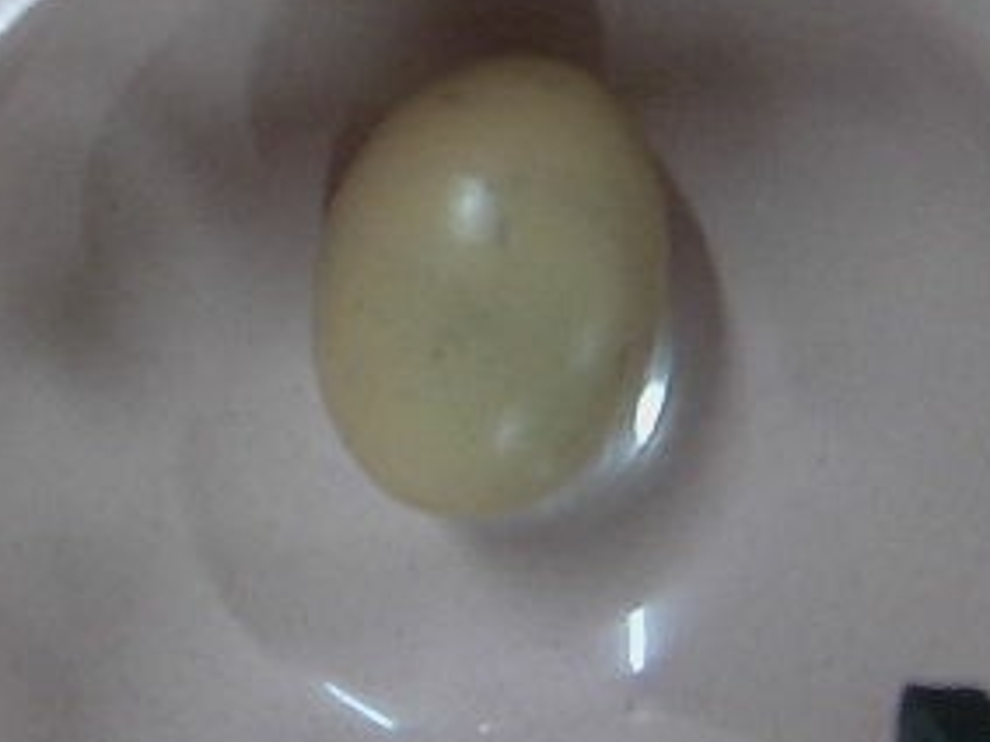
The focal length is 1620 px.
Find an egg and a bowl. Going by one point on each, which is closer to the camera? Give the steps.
Egg: at (498, 253), depth ≈ 19.0 cm
Bowl: at (257, 726), depth ≈ 21.7 cm
Compare the depths: 19.0 < 21.7
Closer: egg
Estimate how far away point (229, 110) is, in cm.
21.4
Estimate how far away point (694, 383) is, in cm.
22.2
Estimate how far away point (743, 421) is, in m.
0.220
